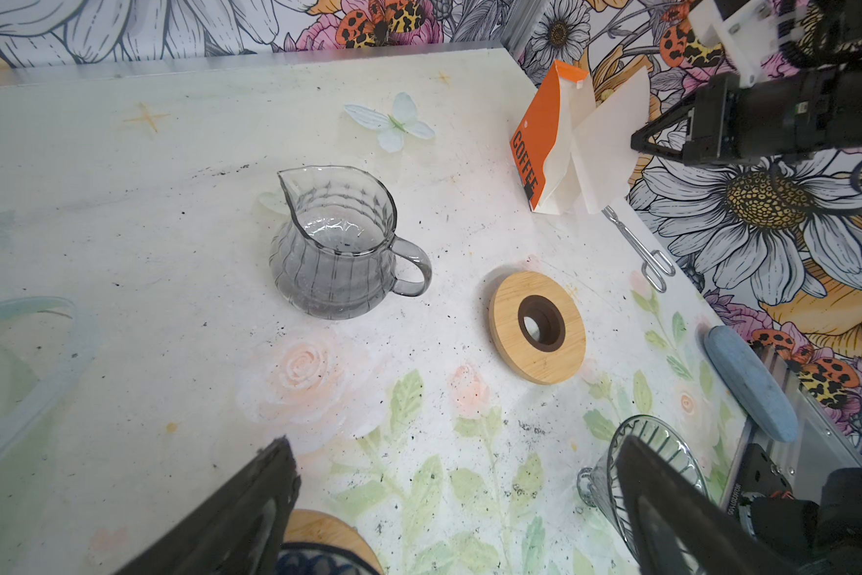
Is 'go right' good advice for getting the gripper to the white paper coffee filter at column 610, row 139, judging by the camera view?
Yes.
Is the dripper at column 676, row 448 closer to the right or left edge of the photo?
Right.
